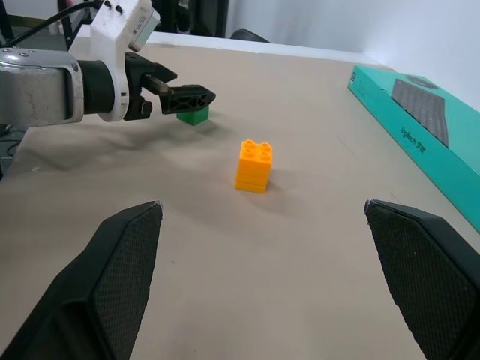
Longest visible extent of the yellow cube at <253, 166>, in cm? Maybe 5 centimetres.
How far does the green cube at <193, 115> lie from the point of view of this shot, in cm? 37 centimetres from the camera.
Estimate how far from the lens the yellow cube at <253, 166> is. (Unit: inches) Approximately 11 inches.
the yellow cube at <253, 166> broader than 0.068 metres no
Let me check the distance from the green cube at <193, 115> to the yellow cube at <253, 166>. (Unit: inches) I'd say 5 inches.
